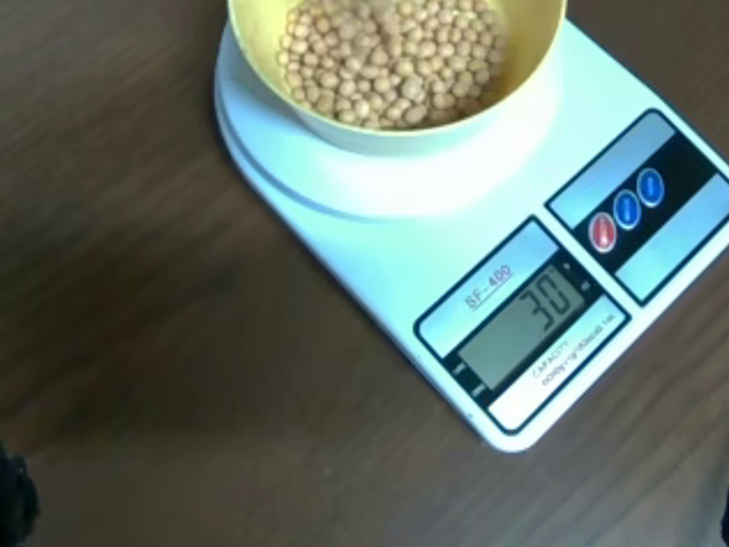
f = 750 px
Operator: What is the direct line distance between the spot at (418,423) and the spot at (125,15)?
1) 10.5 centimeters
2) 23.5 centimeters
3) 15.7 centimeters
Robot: 2
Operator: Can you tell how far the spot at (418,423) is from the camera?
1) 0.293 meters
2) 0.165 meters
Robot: 1
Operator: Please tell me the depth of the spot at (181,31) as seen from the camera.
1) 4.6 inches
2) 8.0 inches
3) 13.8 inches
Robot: 3
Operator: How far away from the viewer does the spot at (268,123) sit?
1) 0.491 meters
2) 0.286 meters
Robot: 2
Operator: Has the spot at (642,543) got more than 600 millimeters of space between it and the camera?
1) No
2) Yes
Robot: 1
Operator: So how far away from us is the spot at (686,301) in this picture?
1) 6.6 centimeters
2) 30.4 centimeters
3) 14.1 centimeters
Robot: 2
